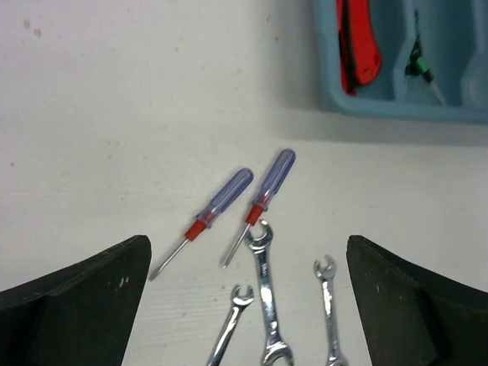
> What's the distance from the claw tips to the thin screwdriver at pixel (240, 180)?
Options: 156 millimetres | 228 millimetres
228 millimetres
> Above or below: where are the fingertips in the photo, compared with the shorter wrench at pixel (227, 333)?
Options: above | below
above
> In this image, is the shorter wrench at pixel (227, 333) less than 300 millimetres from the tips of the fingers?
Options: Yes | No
Yes
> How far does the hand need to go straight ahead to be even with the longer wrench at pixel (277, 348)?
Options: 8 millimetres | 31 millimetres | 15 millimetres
31 millimetres
